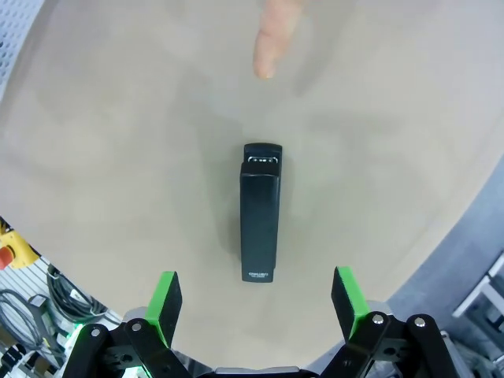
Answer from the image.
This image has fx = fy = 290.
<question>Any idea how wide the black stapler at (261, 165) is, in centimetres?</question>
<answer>~2.7 centimetres.</answer>
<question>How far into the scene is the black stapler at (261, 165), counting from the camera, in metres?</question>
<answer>~0.199 metres.</answer>
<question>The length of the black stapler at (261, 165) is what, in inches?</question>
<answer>~4.7 inches.</answer>
